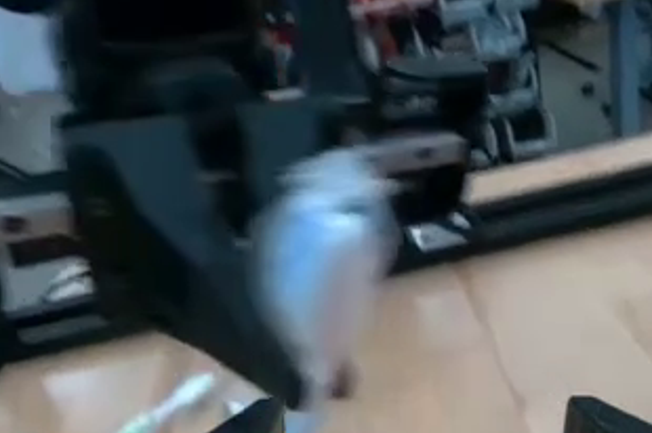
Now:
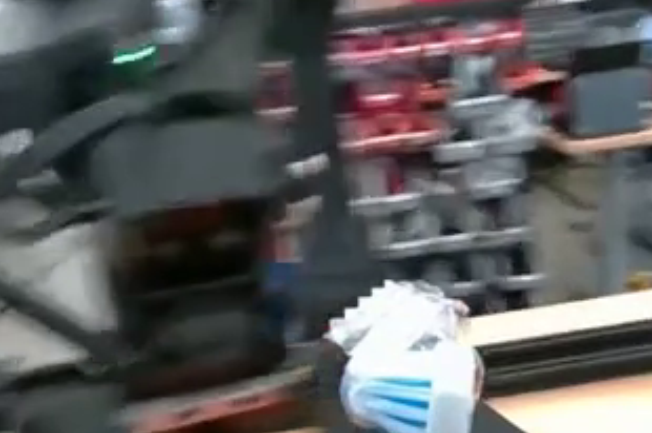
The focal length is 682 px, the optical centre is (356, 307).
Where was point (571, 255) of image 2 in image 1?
[580, 118]
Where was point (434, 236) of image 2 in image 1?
hidden
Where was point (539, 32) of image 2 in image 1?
out of view
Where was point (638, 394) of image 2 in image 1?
out of view
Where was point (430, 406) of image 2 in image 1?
moved
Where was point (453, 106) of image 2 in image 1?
out of view
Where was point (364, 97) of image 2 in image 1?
out of view
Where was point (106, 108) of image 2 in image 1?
out of view
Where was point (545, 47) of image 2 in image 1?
out of view
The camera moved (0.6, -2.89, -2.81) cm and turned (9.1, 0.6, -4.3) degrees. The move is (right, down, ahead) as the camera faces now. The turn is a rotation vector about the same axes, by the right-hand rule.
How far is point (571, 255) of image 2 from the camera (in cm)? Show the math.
Match in image 1: (580, 118)
Lens distortion: small
Without the rotation = (580, 118) rotated by (-9.1, -0.6, 4.3) degrees = (575, 247)
Disparity in y = 247 - 255 = -8 px, too small to triangulate
Depth ≈ 316.8 cm
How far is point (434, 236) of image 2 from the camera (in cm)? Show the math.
Match in image 1: hidden, so can't triangulate
Depth ≈ 223.3 cm
